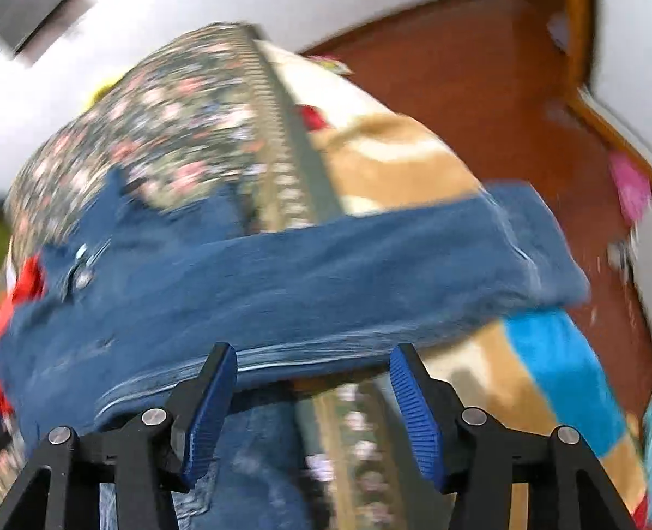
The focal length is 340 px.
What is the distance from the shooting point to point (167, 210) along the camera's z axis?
0.992ft

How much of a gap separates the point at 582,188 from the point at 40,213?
1251mm

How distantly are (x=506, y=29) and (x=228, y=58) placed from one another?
1.269m

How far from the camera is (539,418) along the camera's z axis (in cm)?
11.7

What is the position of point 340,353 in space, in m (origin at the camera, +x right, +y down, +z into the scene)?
(0.007, 0.043, 0.157)

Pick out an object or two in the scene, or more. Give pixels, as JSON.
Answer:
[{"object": "jacket", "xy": [266, 279]}]

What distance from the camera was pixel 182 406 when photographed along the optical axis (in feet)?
0.242

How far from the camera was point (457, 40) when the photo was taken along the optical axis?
1.094m

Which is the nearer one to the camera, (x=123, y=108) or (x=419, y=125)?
(x=419, y=125)

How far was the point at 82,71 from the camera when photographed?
0.913 m

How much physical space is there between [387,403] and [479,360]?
0.166 feet

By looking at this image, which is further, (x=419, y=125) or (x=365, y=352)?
(x=419, y=125)

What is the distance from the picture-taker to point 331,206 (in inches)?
8.98

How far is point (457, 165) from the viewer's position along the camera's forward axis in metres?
0.228

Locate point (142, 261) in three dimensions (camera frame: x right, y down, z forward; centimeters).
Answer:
(-17.0, -0.4, 27.8)

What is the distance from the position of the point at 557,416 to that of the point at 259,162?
304mm

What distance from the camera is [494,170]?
2.522ft

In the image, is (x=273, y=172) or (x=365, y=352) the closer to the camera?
(x=365, y=352)
